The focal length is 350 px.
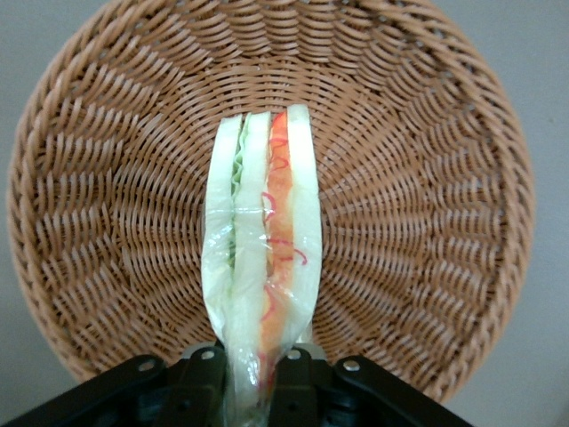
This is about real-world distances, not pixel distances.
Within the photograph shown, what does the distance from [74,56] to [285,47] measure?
11.3 cm

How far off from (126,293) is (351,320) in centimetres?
16.0

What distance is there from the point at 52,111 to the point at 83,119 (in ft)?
0.06

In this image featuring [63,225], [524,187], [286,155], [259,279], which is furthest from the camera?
[63,225]

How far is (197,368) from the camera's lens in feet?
0.36

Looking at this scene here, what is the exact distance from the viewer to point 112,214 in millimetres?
234

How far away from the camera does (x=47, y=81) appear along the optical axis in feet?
0.57

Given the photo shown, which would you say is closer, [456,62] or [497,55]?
[456,62]

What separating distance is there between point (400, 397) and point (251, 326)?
0.06 metres

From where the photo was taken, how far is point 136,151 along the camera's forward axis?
0.22 m

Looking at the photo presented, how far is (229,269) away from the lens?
138 millimetres

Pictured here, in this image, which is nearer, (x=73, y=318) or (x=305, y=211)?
(x=305, y=211)

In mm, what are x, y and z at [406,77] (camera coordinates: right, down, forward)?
(67, -79, 193)

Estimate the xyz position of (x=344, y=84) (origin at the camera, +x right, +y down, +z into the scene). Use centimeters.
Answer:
(3.6, -8.4, 21.5)

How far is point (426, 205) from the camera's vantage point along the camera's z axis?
0.755 ft

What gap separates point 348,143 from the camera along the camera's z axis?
0.22 metres

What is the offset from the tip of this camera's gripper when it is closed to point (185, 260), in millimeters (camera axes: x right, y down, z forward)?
(-58, -23, 74)

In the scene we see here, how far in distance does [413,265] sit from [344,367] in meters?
0.15

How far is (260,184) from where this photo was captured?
0.502ft

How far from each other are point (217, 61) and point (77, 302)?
0.17m

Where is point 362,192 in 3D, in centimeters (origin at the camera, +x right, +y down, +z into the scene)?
(4.9, -1.7, 22.5)

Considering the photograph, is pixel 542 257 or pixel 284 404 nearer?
pixel 284 404

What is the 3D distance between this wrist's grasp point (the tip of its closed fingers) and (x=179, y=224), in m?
0.10

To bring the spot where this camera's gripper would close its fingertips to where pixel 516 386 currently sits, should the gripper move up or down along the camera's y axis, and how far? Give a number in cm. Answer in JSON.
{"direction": "down", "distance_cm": 8.2}

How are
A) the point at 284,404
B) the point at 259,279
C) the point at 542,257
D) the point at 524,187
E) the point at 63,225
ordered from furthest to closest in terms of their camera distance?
the point at 542,257, the point at 63,225, the point at 524,187, the point at 259,279, the point at 284,404

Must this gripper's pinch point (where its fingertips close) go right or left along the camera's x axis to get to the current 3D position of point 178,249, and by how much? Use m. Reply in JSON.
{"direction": "left", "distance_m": 0.062}

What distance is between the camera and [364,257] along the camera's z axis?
9.27 inches
